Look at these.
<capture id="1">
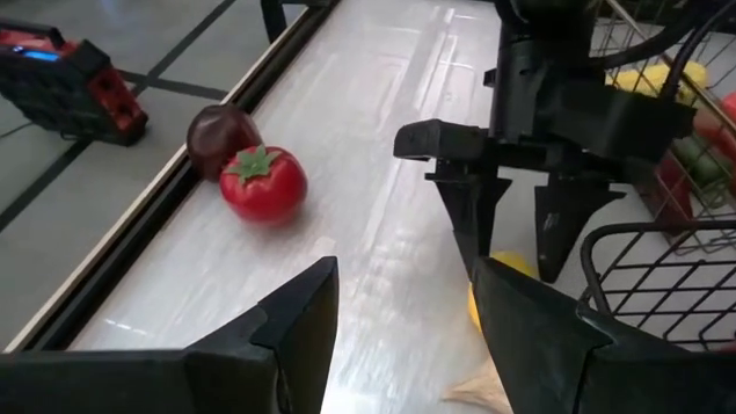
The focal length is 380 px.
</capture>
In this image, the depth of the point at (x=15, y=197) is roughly 1530 mm.
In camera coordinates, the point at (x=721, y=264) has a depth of 292 mm.
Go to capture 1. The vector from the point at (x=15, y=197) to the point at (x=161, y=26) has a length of 1302 mm.
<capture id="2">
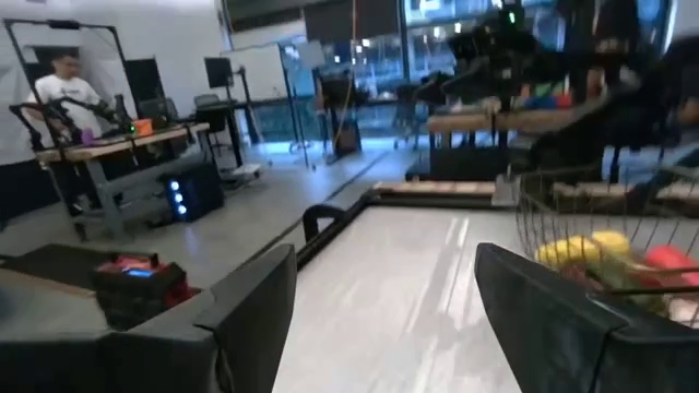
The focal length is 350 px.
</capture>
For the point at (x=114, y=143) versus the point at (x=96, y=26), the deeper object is the point at (x=96, y=26).
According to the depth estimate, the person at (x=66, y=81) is 3155 mm from the camera.
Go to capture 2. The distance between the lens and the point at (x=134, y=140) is 3174 mm.
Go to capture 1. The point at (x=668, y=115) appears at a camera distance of 181 mm.
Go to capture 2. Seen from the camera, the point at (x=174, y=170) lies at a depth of 3483 mm.
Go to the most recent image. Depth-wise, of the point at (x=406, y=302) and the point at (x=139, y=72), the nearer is the point at (x=406, y=302).
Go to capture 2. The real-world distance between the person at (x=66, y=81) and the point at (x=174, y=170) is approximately 1179 mm.
